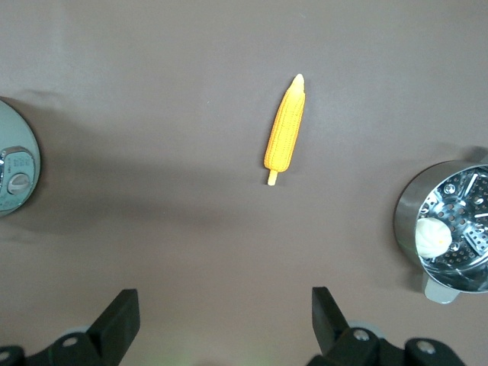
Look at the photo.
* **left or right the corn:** right
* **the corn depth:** 532 mm
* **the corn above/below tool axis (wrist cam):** up by 129 mm
